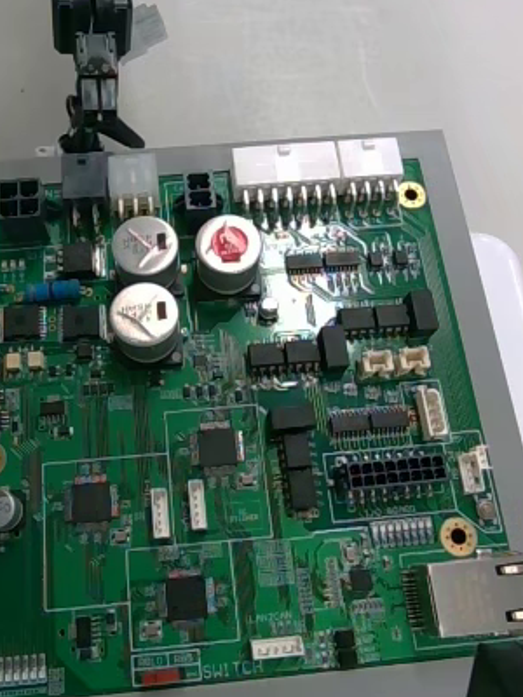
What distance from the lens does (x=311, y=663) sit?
0.166 metres

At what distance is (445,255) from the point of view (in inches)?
8.03

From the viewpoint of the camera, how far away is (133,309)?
0.172 metres

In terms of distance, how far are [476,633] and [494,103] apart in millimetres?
351

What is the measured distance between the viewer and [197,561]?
170 millimetres

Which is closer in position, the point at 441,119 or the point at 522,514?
the point at 522,514

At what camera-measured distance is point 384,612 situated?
17.1 centimetres

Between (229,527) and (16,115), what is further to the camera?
(16,115)

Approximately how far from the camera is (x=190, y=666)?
163mm

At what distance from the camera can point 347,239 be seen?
0.203 m

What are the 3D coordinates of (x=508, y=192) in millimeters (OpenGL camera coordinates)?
(141, 90, -403)

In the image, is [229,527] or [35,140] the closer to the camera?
[229,527]

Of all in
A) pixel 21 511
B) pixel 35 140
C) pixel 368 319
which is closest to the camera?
pixel 21 511

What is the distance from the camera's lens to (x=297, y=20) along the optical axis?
1.409 ft

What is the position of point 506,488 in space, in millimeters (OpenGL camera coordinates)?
(62, -36, -181)

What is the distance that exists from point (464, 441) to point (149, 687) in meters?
0.099

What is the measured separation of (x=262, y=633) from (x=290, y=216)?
0.373 feet

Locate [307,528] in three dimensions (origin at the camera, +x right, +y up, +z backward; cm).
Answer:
(1.1, -4.5, -17.5)

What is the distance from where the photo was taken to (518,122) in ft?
1.376

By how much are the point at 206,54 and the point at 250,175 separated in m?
0.256

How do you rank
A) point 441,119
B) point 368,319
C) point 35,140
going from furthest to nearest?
1. point 441,119
2. point 35,140
3. point 368,319

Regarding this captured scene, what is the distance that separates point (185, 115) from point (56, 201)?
0.221 meters

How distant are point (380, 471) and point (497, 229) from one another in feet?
0.865
